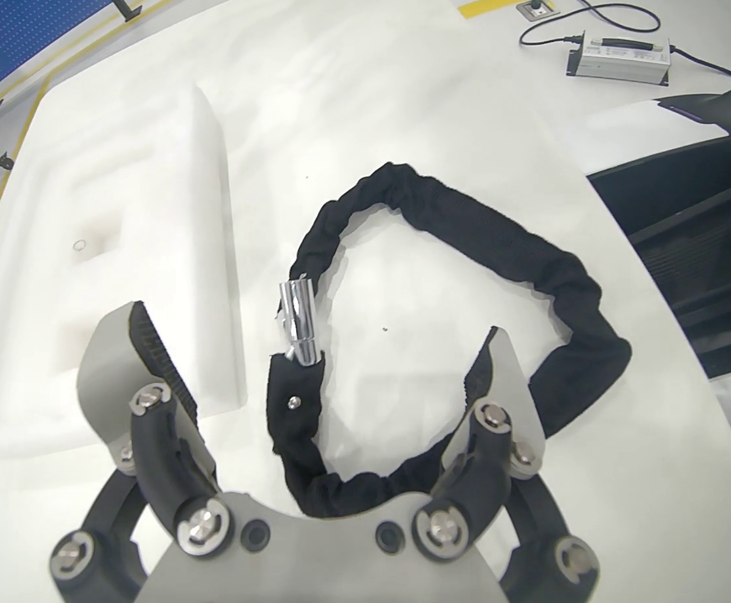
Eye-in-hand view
(1) Which is the more distant of the spot at x=15, y=16 and the spot at x=566, y=444? Answer in a sentence.
Solution: Looking at the spot at x=15, y=16 and the spot at x=566, y=444, the one further back is the spot at x=15, y=16.
(2) How far does the camera sit from the spot at x=272, y=464? Round it. Answer in a sentence.
Solution: Looking through the camera, the spot at x=272, y=464 is about 18 centimeters away.
(3) For the log: distance between the spot at x=272, y=464 and the spot at x=15, y=16? Round it. Answer in a sentence.
Solution: The actual distance between the spot at x=272, y=464 and the spot at x=15, y=16 is close to 365 centimeters.
(4) Looking at this photo, is the spot at x=131, y=58 or the spot at x=234, y=457 farther from where the picture was taken? Answer in a sentence.
Solution: In this photo, of the spot at x=131, y=58 and the spot at x=234, y=457, the more distant one is the spot at x=131, y=58.
